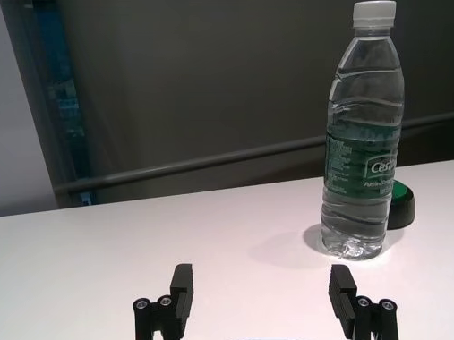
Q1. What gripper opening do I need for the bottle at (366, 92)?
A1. 2.3 in or so.

